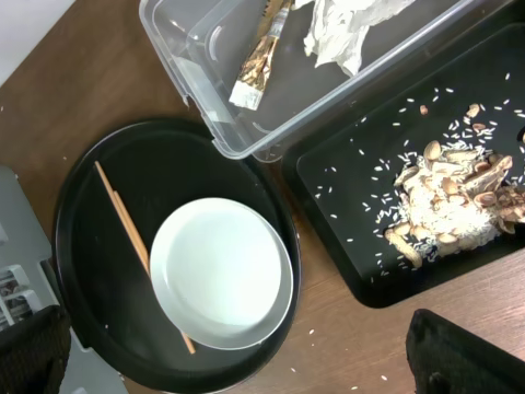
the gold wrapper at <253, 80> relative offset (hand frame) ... right by 0.016 meters, up by 0.026 meters, forward by 0.329 meters
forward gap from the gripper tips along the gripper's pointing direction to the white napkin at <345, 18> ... 0.322 meters
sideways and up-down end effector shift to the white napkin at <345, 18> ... right by 0.106 meters, up by 0.087 meters
